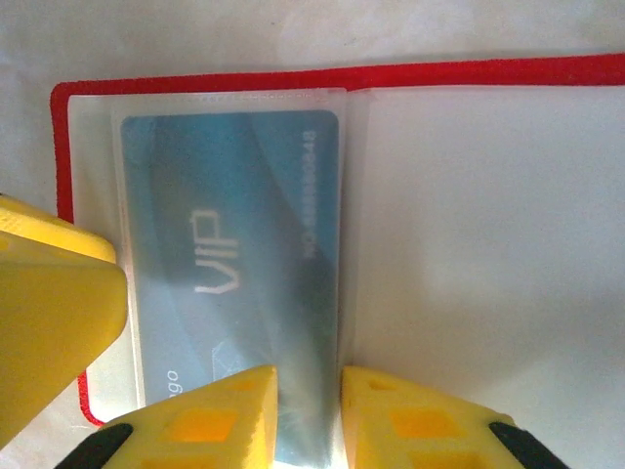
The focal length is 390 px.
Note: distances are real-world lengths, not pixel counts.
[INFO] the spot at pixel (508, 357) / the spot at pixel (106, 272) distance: 8.5 cm
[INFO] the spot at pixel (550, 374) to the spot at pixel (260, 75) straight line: 9.2 cm
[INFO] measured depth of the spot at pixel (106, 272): 7.6 cm
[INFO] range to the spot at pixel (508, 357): 8.1 cm
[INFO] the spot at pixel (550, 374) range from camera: 7.9 cm
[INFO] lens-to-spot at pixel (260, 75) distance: 9.1 cm
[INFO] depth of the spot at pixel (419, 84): 7.9 cm
